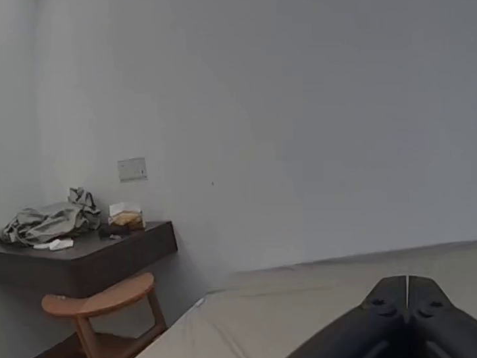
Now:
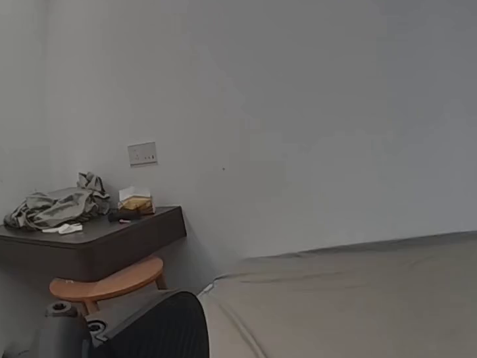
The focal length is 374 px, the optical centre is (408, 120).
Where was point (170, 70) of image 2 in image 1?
[159, 84]
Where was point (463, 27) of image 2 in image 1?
[451, 37]
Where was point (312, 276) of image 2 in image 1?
[303, 290]
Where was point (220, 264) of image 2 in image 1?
[212, 279]
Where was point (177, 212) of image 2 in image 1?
[168, 227]
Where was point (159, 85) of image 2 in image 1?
[148, 99]
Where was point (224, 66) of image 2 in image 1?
[213, 80]
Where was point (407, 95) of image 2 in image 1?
[396, 107]
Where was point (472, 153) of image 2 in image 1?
[462, 163]
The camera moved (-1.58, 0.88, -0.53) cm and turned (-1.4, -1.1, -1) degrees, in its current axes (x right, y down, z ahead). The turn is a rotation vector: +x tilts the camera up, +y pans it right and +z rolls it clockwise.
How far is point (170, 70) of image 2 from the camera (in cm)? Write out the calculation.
In image 1: (159, 84)
Lens distortion: too large to triangulate
Depth by eye ≈ 144.8 cm
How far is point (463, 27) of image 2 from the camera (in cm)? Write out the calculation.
In image 1: (451, 37)
Lens distortion: small
Corrected for the turn = (451, 37) rotated by (1.4, 1.1, 1) degrees = (460, 28)
Shift in x = 460 − 463 = -3 px, too small to triangulate
Depth by eye ≈ 142.6 cm
